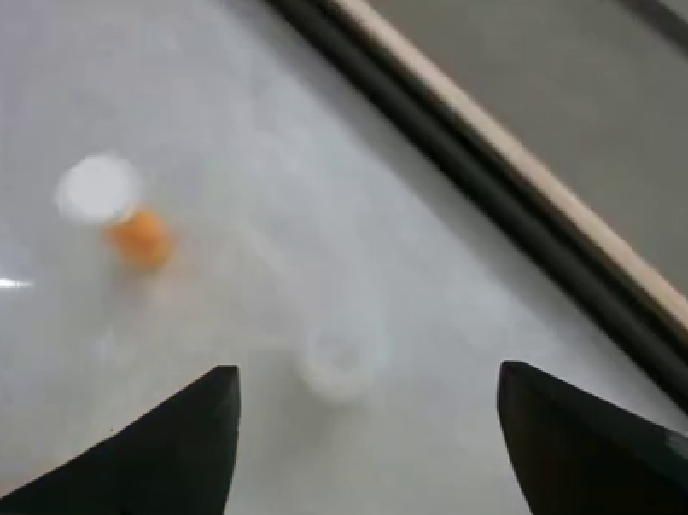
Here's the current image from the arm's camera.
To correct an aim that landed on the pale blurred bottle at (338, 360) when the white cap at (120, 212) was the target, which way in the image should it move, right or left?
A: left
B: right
A
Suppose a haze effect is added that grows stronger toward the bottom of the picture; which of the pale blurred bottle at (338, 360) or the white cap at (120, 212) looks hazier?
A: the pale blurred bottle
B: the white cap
A
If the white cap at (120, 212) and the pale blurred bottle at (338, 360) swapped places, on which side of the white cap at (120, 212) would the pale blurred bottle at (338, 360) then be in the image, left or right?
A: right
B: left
B
